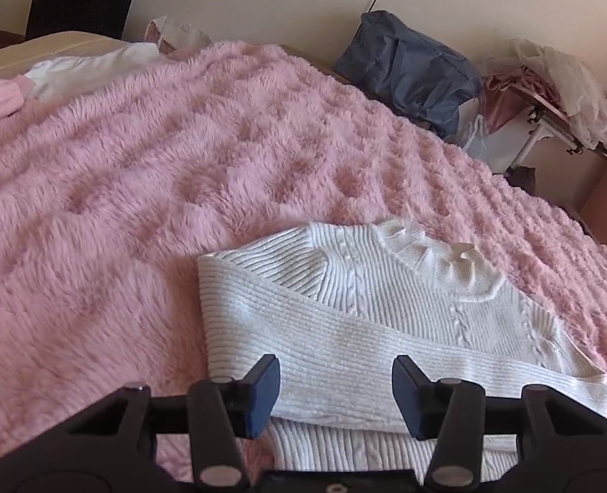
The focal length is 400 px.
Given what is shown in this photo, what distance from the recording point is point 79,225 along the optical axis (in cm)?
23.6

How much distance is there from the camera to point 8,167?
0.25m

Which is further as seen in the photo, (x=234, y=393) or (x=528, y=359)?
(x=528, y=359)

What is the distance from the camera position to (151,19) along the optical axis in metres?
1.47

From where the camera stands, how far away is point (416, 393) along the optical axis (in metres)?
0.10

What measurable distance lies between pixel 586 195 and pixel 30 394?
1989 millimetres

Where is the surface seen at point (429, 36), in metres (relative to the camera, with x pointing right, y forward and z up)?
(0.483, 1.358, 0.848)

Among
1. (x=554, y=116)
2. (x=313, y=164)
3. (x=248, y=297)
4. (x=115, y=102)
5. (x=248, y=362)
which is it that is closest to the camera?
(x=248, y=362)

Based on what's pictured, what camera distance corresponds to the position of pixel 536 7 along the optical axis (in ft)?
3.81

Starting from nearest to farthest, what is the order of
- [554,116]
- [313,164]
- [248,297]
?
[248,297]
[313,164]
[554,116]

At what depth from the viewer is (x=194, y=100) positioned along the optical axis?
0.43m

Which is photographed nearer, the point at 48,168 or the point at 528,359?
the point at 48,168

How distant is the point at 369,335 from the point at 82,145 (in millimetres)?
286

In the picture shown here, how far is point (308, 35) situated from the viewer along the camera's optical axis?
4.749 ft

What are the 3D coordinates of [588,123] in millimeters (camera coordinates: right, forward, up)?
(951, 1035, 436)

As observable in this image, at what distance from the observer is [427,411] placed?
0.09m

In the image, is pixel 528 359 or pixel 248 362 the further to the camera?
pixel 528 359

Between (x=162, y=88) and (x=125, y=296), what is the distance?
0.30m

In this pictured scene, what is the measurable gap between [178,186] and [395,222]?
22.8 cm

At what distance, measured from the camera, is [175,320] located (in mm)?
224

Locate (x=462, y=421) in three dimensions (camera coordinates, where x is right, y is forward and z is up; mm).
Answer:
(33, 73, -37)

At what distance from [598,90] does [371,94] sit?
0.83 meters

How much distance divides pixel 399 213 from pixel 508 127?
1.34m
